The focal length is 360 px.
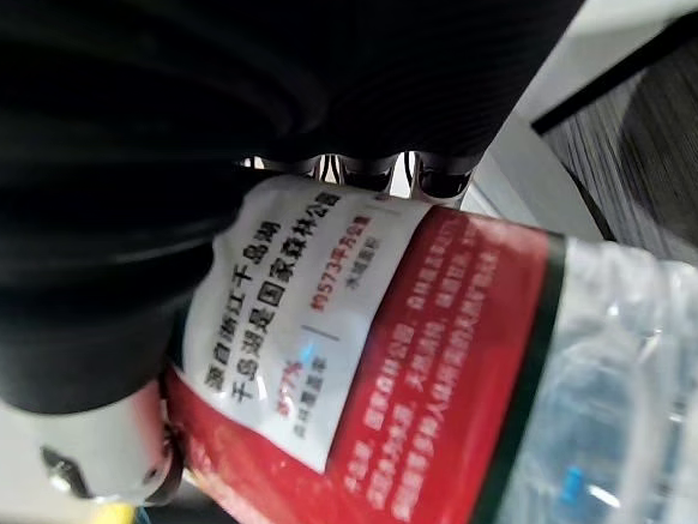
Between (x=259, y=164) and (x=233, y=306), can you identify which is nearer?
(x=233, y=306)

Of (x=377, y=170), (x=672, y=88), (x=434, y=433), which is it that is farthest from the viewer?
(x=672, y=88)

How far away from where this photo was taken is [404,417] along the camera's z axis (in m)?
0.060

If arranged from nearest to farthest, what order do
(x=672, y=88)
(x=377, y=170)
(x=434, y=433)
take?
(x=434, y=433)
(x=377, y=170)
(x=672, y=88)

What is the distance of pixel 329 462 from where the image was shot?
6.2 centimetres

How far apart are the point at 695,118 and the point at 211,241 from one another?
85.2 cm

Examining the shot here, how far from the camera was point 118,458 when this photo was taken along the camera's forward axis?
68mm

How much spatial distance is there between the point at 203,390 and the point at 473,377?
51 mm

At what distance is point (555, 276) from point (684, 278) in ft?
0.072

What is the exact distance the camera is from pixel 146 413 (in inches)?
2.71

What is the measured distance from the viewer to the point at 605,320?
0.205 ft

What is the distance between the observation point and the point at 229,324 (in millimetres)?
69

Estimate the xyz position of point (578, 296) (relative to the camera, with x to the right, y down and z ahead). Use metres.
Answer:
(0.040, 0.006, 0.065)

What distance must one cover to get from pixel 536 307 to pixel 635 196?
751mm

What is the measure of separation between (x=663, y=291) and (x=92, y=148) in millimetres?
89

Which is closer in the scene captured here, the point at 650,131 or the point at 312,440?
the point at 312,440

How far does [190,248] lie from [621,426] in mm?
74

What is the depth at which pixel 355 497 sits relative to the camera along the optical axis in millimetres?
61

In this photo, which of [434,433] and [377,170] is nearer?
[434,433]

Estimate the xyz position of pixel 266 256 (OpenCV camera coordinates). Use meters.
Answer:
(-0.017, -0.001, 0.072)

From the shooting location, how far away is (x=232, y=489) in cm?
7.1

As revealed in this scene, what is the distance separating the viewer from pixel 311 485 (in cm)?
6.3

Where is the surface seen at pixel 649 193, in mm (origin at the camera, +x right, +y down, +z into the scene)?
(504, -114, 629)
